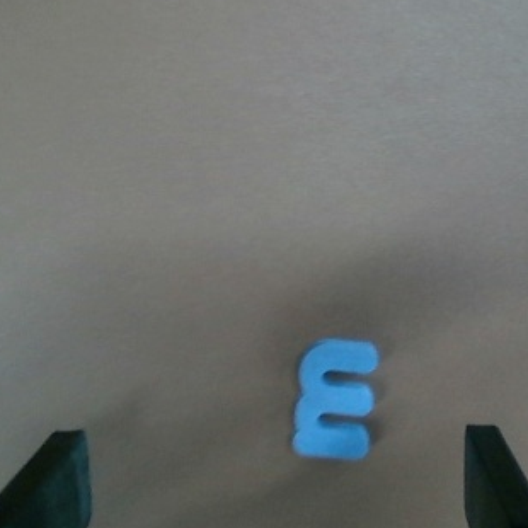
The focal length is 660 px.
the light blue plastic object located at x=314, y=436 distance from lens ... 8.2 in.
